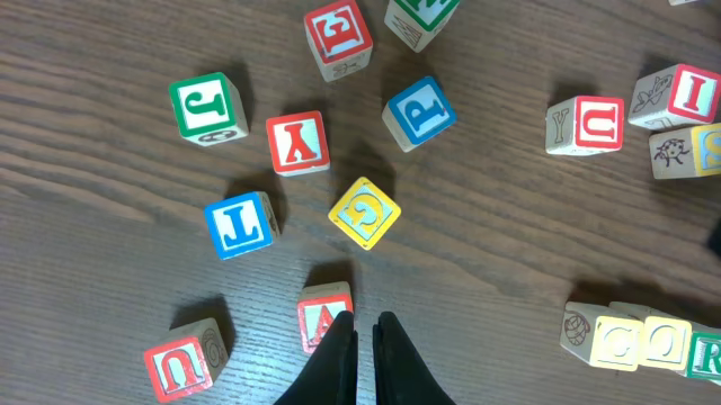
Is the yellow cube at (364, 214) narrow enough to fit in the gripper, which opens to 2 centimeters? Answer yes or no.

no

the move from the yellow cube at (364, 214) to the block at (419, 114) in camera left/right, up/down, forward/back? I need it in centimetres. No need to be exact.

right by 3; up by 6; forward by 0

